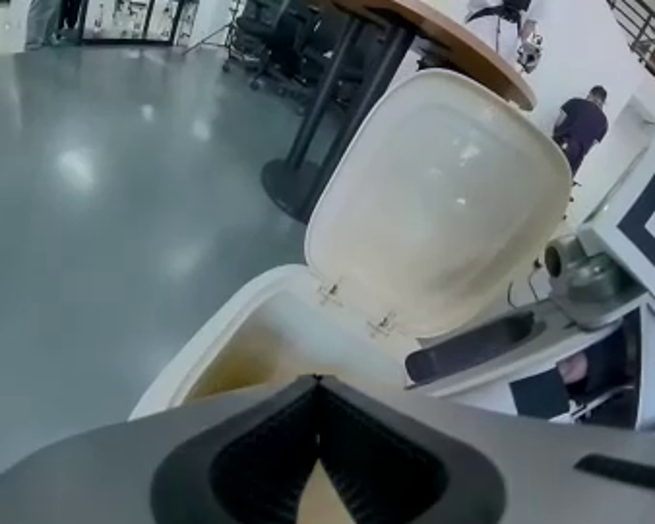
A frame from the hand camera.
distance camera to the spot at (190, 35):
2.24 meters
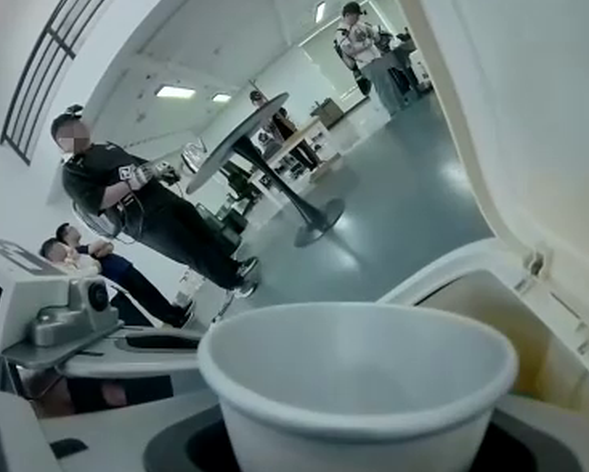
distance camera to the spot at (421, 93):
2.10 meters
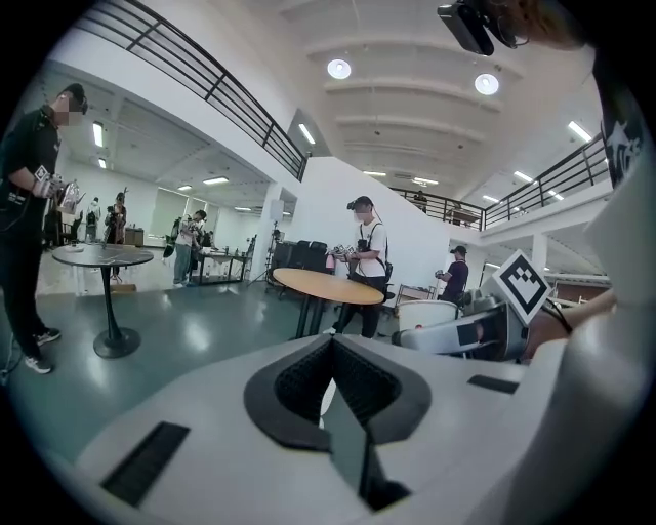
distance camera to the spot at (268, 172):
2.87 meters
